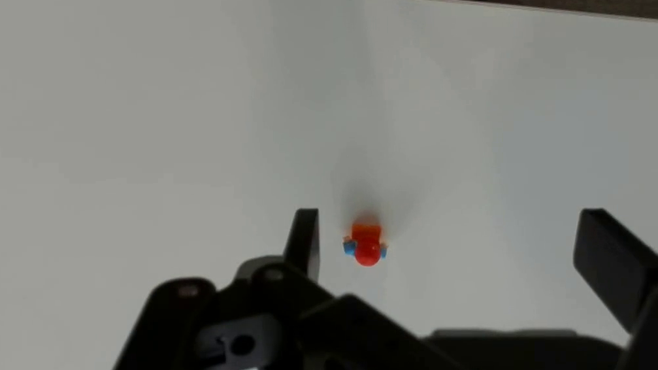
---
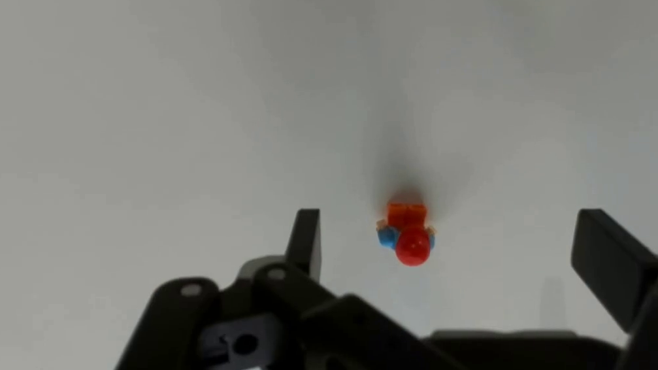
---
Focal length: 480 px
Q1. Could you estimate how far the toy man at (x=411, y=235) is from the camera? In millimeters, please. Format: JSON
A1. {"answer_mm": 173}

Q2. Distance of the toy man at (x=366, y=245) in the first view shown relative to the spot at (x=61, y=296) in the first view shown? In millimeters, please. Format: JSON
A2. {"answer_mm": 167}

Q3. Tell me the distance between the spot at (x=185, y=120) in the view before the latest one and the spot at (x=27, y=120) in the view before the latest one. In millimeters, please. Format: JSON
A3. {"answer_mm": 82}

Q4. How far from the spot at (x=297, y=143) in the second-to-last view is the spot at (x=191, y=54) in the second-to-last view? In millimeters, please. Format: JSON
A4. {"answer_mm": 72}

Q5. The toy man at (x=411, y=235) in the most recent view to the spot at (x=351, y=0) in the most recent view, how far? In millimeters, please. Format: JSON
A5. {"answer_mm": 90}

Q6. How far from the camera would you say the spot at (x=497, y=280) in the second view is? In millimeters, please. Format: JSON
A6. {"answer_mm": 201}

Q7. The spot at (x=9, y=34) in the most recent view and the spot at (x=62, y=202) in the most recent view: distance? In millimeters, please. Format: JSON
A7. {"answer_mm": 67}

